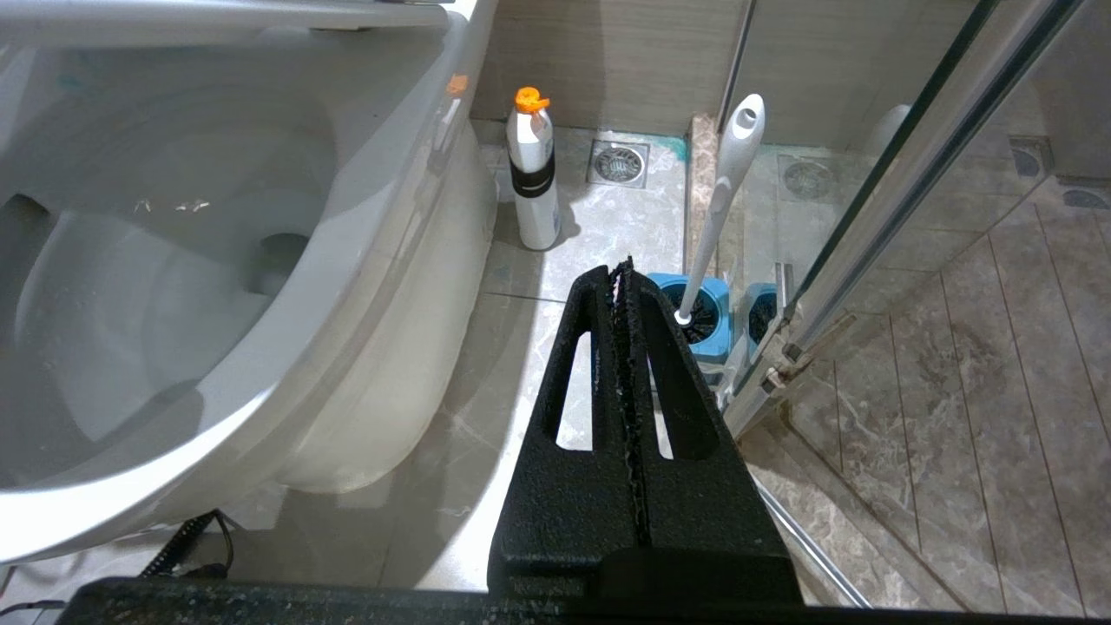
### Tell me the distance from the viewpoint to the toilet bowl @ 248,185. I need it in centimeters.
approximately 57.6 cm

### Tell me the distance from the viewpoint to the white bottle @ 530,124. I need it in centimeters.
approximately 65.8 cm

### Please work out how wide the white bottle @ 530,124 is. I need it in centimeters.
approximately 5.4 cm

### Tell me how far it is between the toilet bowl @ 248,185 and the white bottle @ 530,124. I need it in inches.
approximately 12.2 in

